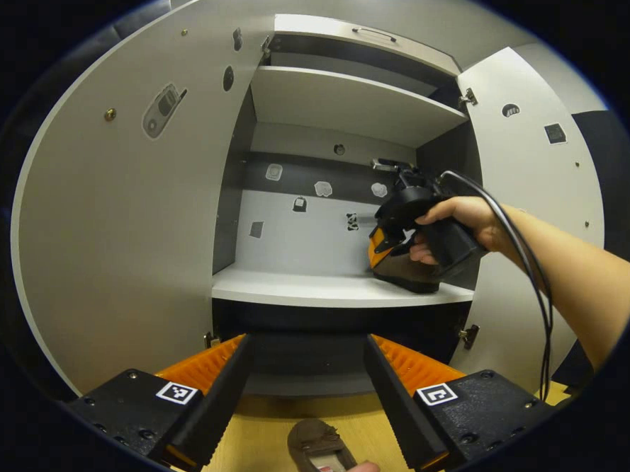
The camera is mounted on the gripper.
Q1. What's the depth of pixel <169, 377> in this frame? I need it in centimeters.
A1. The camera is 7.0 centimeters from pixel <169, 377>.

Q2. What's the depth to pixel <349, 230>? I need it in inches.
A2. Pixel <349, 230> sits about 22.5 inches away.

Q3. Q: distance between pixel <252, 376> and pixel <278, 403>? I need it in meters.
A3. About 0.133 meters.

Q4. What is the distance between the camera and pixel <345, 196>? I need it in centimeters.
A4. About 56.5 centimeters.

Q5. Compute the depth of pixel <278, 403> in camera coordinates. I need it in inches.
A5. Close to 13.6 inches.

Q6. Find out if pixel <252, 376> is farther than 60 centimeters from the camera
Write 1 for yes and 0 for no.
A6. 0

